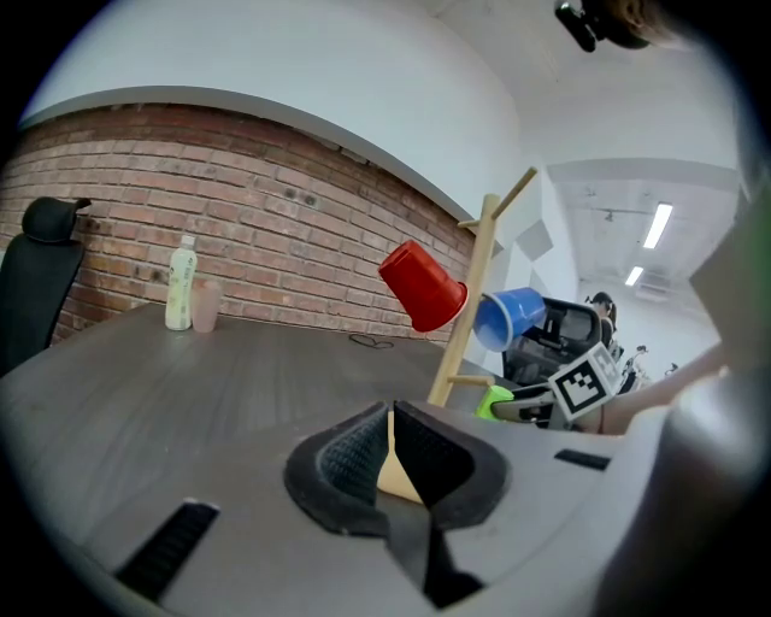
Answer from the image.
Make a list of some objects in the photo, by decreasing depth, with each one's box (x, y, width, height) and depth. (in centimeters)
- wooden cup rack: [377, 168, 160, 335]; 18.2 cm
- blue plastic cup: [473, 288, 73, 64]; 16.8 cm
- red plastic cup: [378, 240, 91, 93]; 16.2 cm

